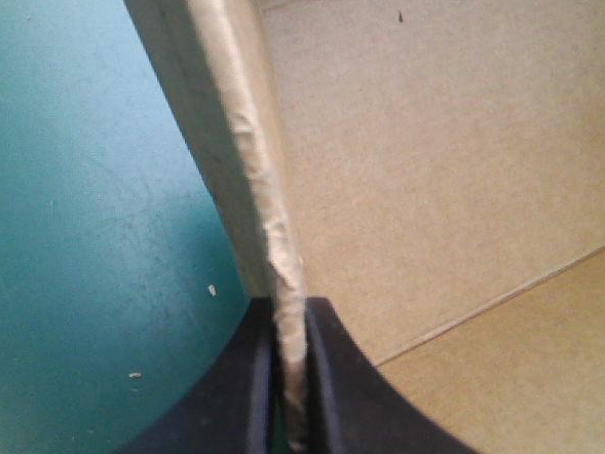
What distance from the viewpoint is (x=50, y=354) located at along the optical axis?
0.955 ft

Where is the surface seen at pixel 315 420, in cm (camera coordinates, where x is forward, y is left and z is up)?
(8.7, -0.2, -3.2)

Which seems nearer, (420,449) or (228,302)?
(420,449)

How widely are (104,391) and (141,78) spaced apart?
0.194m

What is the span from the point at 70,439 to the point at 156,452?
265 mm

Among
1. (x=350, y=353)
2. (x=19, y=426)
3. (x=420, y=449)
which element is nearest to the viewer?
(x=420, y=449)

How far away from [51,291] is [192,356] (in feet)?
0.295

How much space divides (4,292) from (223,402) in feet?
0.871

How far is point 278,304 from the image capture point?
97 millimetres

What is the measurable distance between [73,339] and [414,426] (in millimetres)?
271

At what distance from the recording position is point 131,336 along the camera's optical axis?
302 millimetres

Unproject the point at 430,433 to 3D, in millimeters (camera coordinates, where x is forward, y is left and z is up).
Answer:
(69, -17, -27)

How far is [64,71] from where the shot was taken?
313mm

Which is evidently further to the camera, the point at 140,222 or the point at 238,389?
the point at 140,222

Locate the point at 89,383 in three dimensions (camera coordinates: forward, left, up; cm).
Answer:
(29.4, 12.1, -8.9)

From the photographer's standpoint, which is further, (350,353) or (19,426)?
(19,426)

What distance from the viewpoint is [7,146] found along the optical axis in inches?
11.82

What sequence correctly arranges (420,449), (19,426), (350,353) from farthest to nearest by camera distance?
(19,426)
(350,353)
(420,449)

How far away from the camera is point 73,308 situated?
0.297m

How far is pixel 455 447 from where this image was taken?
6.5cm

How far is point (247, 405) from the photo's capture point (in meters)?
0.075

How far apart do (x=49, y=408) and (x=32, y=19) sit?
23.6 cm

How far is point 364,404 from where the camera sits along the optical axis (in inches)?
3.00
